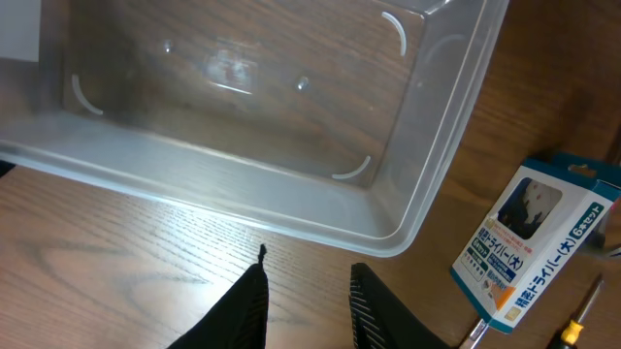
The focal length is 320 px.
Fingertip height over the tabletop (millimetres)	200
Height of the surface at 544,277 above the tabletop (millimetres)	78
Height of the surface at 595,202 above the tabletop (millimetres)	78
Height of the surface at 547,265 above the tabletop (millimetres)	78
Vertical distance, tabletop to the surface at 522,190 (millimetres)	22
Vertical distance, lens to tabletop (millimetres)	284
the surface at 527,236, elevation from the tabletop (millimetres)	59
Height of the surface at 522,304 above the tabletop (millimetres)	77
